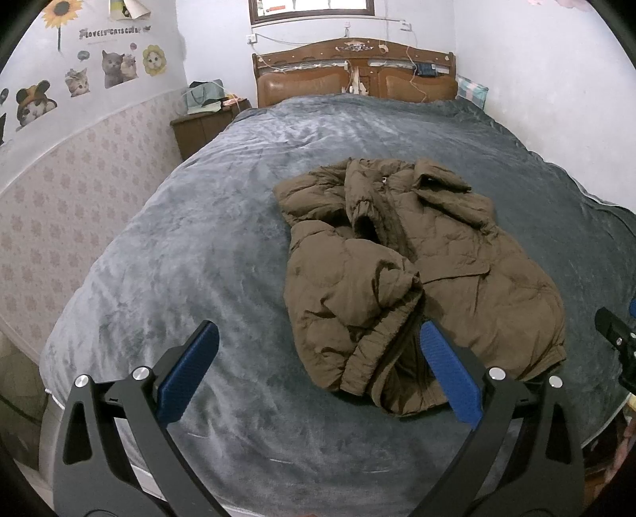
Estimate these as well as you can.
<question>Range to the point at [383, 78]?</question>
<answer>62.1 in</answer>
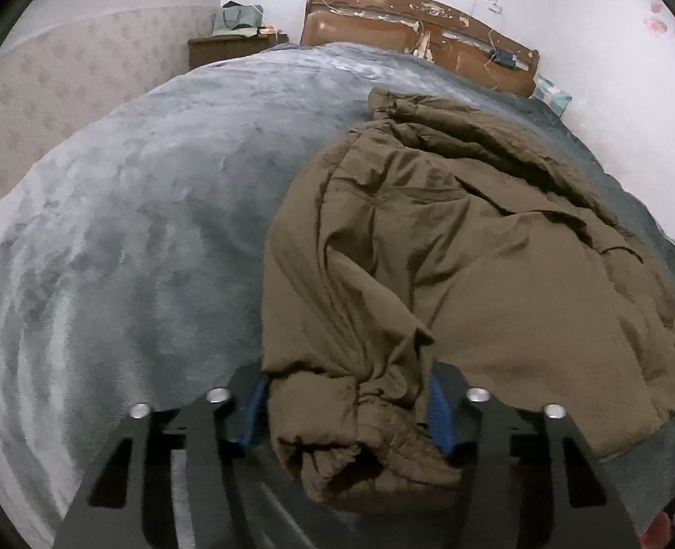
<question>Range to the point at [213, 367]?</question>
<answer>5.6 in</answer>
